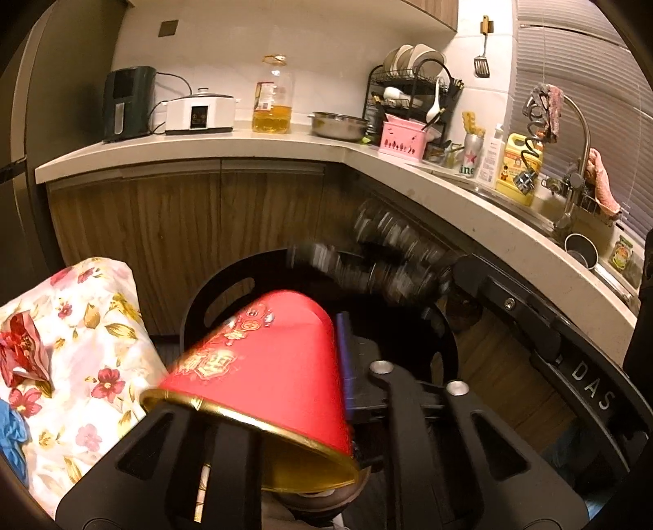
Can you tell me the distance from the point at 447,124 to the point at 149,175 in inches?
45.69

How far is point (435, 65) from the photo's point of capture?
0.740 meters

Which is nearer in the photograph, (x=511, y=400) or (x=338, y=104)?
(x=511, y=400)

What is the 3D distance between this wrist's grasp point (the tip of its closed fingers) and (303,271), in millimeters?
158

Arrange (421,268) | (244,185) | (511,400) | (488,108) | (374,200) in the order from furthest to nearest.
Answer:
(488,108), (244,185), (374,200), (511,400), (421,268)

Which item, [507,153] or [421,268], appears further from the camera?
[507,153]

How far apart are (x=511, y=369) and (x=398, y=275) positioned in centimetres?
29.1

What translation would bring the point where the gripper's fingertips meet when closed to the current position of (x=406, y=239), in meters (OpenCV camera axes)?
(0.047, -0.046, 0.005)

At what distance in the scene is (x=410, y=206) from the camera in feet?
1.499

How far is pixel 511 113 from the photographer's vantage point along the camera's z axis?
0.612m

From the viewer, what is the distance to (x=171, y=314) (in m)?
0.749

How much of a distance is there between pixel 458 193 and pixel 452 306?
0.850 ft

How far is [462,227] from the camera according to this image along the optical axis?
314 mm

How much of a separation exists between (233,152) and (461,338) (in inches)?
24.89

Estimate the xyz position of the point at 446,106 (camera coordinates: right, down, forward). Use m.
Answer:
(0.519, -0.647, 0.805)

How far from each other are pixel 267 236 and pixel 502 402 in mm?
707

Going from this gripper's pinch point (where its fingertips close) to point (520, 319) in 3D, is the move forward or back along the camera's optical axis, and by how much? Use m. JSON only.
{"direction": "back", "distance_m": 0.060}

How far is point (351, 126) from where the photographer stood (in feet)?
3.019

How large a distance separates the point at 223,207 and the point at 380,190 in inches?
16.31

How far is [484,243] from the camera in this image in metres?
0.279

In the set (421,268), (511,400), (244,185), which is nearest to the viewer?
(421,268)

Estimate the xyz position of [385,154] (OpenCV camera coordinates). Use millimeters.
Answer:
(193, -326, 704)

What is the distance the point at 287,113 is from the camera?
848mm

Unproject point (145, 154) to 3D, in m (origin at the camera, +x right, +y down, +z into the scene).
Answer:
(-0.443, -0.262, 0.458)

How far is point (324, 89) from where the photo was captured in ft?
3.306

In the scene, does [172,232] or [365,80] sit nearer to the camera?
[172,232]

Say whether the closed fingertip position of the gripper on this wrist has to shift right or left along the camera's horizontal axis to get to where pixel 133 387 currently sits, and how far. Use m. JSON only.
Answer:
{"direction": "left", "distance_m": 0.178}
